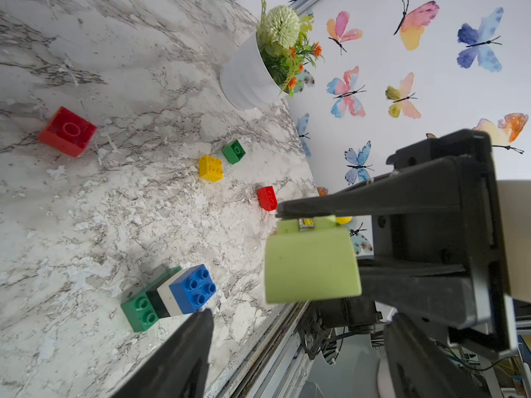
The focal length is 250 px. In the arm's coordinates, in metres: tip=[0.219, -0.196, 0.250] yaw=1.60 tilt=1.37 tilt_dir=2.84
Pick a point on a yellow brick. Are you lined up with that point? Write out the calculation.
Yellow brick: at (209, 164)
Spot straight below the gripper: (41, 368)
Gap right in the image: about 0.068 m
Gap up in the image: about 0.251 m
Image right, in the arm's axes = (cos(yaw), sin(yaw)) = (cos(1.60), sin(1.60)) = (-0.029, 1.000)
Image up, in the arm's axes = (-sin(yaw), cos(yaw)) = (-1.000, -0.029)
Move = gap right * image right + gap up * image up = 0.068 * (-0.029, 1.000) + 0.251 * (-1.000, -0.029) = (-0.253, 0.061) m
Target = tip + move = (0.219, -0.196) + (-0.253, 0.061) = (-0.034, -0.135) m
Length of the move = sqrt((-0.253)^2 + 0.061^2) = 0.260 m
Lined up (within 0.02 m)? 0.260 >= 0.02, so no
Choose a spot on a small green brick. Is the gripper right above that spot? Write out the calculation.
Small green brick: at (233, 151)
Spot straight below the gripper: (41, 368)
Gap right in the image: about 0.104 m
Gap up in the image: about 0.308 m
Image right, in the arm's axes = (cos(yaw), sin(yaw)) = (cos(1.60), sin(1.60)) = (-0.029, 1.000)
Image up, in the arm's axes = (-sin(yaw), cos(yaw)) = (-1.000, -0.029)
Move = gap right * image right + gap up * image up = 0.104 * (-0.029, 1.000) + 0.308 * (-1.000, -0.029) = (-0.311, 0.095) m
Target = tip + move = (0.219, -0.196) + (-0.311, 0.095) = (-0.092, -0.101) m
Length of the move = sqrt((-0.311)^2 + 0.095^2) = 0.325 m
Lined up (within 0.02 m)? 0.325 >= 0.02, so no
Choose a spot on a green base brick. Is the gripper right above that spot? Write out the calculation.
Green base brick: at (137, 308)
Spot straight below the gripper: (41, 368)
Gap right in the image: about 0.044 m
Gap up in the image: about 0.049 m
Image right, in the arm's axes = (cos(yaw), sin(yaw)) = (cos(1.60), sin(1.60)) = (-0.029, 1.000)
Image up, in the arm's axes = (-sin(yaw), cos(yaw)) = (-1.000, -0.029)
Move = gap right * image right + gap up * image up = 0.044 * (-0.029, 1.000) + 0.049 * (-1.000, -0.029) = (-0.050, 0.043) m
Target = tip + move = (0.219, -0.196) + (-0.050, 0.043) = (0.169, -0.153) m
Length of the move = sqrt((-0.050)^2 + 0.043^2) = 0.066 m
Lined up (within 0.02 m)? 0.066 >= 0.02, so no
